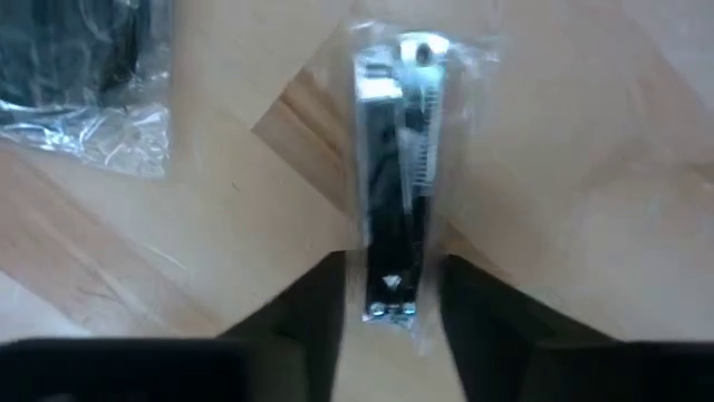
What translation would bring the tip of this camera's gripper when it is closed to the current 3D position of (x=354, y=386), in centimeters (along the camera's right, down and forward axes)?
(-1.2, 4.2, 1.0)

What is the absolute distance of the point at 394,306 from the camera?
10.6 centimetres

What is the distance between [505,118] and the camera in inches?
3.69

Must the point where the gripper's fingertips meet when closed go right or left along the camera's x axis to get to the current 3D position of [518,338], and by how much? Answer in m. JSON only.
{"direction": "right", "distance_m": 0.017}

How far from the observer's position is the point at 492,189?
99 millimetres

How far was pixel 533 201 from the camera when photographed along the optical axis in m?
0.099

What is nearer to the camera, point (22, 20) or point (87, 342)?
point (87, 342)

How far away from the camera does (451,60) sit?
9.1 centimetres

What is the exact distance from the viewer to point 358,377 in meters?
0.118

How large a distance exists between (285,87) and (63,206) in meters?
0.077

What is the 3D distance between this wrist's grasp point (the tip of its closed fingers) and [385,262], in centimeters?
0.8

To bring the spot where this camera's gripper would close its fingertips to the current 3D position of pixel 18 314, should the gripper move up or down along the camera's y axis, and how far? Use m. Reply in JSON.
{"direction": "down", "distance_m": 0.018}

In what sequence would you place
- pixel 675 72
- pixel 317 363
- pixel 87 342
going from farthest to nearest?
pixel 675 72
pixel 317 363
pixel 87 342

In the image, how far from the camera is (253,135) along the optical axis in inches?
3.87

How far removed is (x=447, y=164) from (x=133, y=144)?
87mm

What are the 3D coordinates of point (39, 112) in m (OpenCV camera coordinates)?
(-0.088, -0.025, 0.099)

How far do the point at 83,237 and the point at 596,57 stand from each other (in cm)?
15.1

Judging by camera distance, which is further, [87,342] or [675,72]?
[675,72]

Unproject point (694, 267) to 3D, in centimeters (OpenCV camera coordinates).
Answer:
(9.5, 1.8, 10.2)

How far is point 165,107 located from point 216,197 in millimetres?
27

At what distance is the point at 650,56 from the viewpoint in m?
0.088

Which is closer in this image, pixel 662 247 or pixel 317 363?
pixel 317 363

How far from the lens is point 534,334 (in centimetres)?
6.0

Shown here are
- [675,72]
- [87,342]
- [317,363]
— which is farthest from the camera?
[675,72]

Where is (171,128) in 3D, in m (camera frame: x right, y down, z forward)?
(-0.051, -0.020, 0.099)

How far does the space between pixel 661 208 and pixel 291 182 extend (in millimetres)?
101

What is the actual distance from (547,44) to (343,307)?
0.083 metres
